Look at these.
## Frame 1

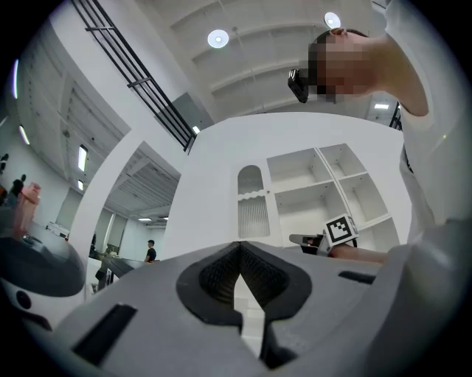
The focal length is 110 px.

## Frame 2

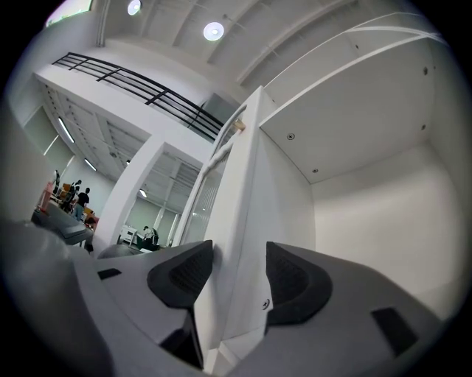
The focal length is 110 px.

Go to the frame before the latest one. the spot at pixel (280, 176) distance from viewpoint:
1.013 metres
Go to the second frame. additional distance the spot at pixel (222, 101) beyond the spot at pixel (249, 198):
2.915 metres
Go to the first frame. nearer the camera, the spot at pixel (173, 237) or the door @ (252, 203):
the door @ (252, 203)
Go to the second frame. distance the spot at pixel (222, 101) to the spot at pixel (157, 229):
6.772 metres
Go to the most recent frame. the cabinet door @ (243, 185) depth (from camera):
0.131 metres
